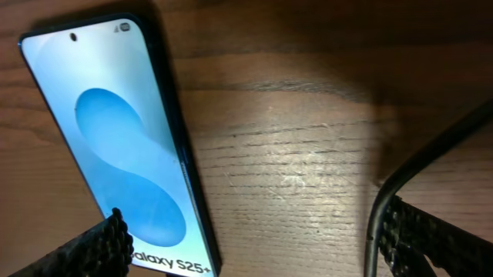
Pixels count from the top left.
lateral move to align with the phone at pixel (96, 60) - Left by 0.063 m
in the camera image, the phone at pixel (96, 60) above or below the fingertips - Above
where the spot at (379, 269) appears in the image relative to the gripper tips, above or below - Below
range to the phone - 0.106 m
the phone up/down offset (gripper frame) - Up by 0.057 m
